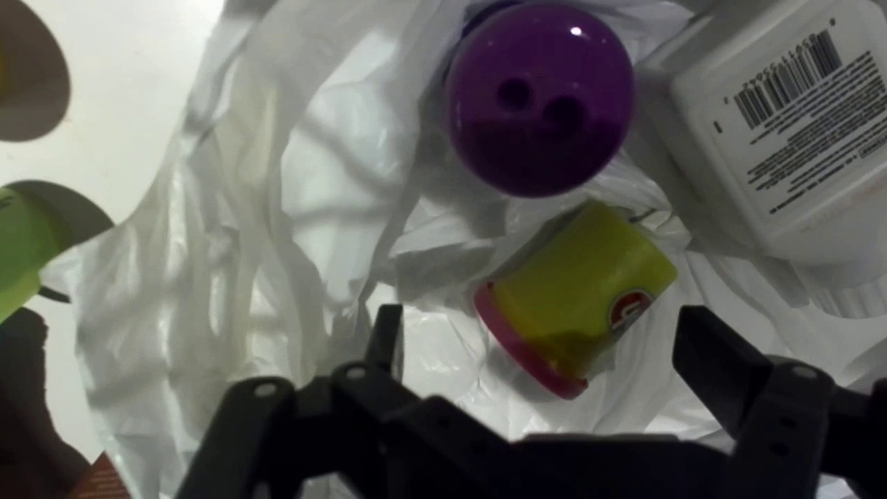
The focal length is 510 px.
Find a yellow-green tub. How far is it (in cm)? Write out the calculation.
Pixel: (578, 291)
Opposite edges: (512, 357), (640, 229)
Span in the image = √((640 − 512)² + (357 − 229)²) = 181 px
Real span ≈ 5.6 cm
Depth = focal length × real span ÷ span in the image = 510 × 5.6 ÷ 181 = 15.8 cm
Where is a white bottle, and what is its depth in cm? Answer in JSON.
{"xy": [797, 139], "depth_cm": 14.3}
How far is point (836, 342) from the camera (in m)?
0.21
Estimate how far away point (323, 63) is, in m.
0.15
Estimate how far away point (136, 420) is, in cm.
12.8
